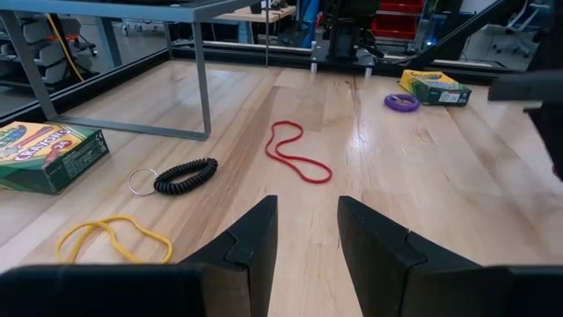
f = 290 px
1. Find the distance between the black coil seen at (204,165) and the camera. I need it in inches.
10.9 in
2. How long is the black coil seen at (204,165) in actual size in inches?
2.2 in
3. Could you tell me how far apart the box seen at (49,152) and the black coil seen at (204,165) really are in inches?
5.2 in
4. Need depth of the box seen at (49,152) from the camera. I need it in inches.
9.7 in
